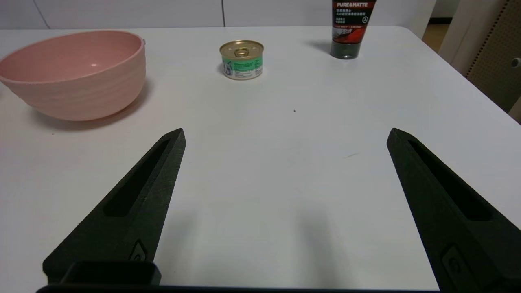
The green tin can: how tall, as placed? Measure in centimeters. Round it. 4 cm
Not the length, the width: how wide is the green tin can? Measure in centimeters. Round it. 6 cm
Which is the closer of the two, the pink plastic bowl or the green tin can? the pink plastic bowl
